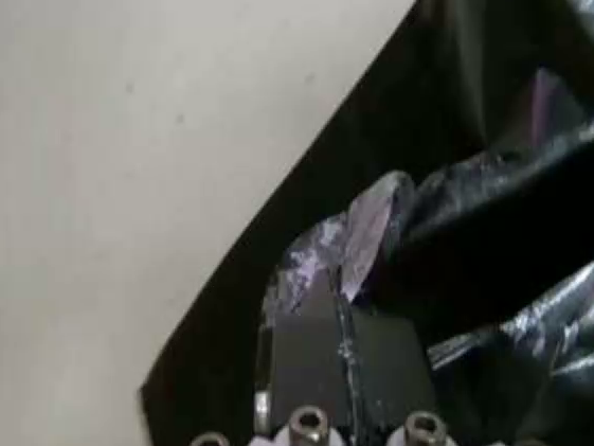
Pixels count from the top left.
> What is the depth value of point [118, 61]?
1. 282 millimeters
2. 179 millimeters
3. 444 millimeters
3
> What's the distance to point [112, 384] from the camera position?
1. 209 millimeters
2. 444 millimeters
2
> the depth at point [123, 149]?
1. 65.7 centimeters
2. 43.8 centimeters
2
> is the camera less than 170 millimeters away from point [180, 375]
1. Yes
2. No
2
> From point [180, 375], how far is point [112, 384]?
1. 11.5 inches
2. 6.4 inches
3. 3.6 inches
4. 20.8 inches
2
